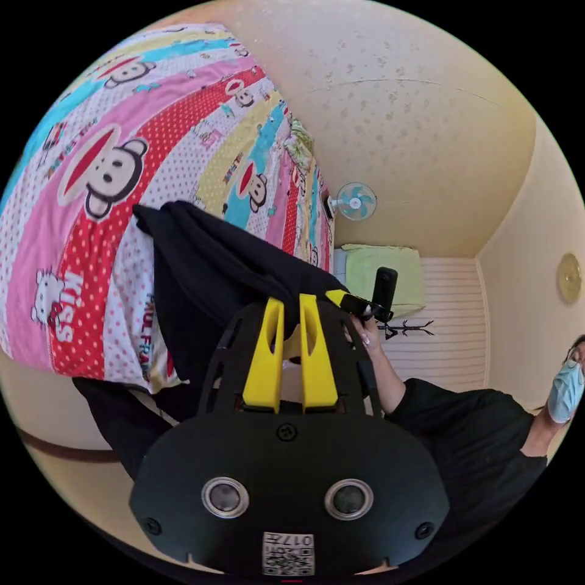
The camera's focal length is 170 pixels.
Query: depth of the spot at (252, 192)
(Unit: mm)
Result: 578 mm
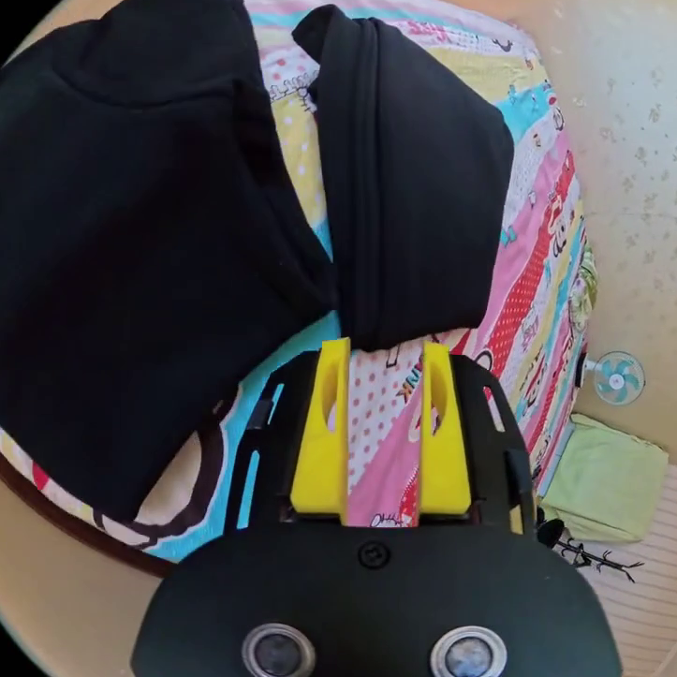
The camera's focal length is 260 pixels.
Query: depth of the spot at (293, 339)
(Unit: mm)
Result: 231 mm
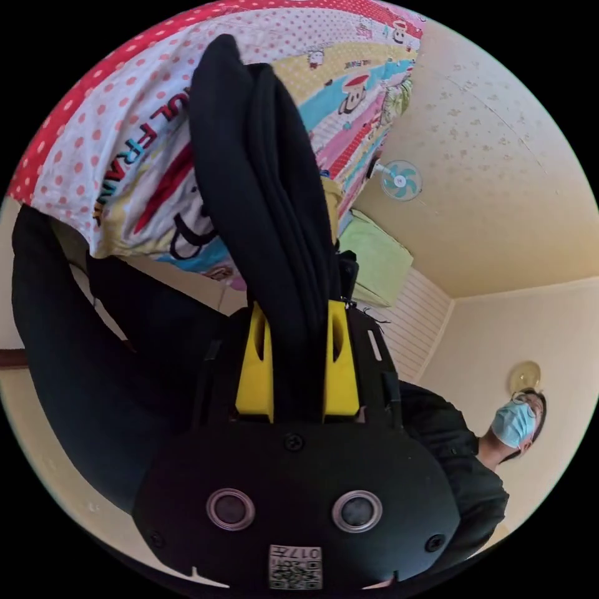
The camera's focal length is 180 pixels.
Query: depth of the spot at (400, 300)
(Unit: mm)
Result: 2447 mm
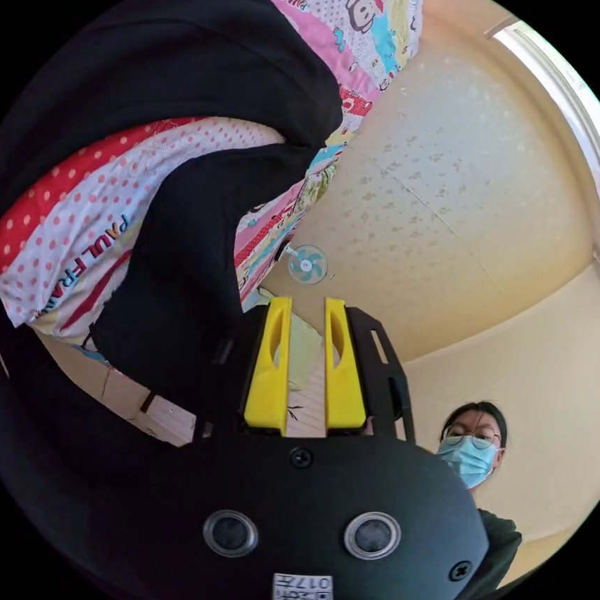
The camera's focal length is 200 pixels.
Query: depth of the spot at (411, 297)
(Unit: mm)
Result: 1916 mm
